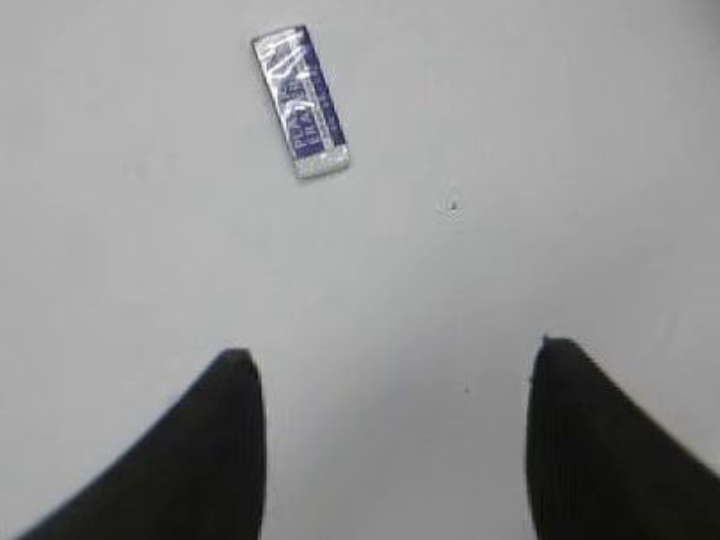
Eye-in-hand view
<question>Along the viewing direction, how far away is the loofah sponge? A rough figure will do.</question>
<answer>not visible</answer>
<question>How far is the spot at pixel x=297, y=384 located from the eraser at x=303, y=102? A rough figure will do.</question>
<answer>95 mm</answer>
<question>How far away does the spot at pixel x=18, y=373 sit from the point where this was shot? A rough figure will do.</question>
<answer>289 mm</answer>
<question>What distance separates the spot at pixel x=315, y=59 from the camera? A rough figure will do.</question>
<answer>291 mm</answer>
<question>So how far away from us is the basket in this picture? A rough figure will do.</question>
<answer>not in the image</answer>
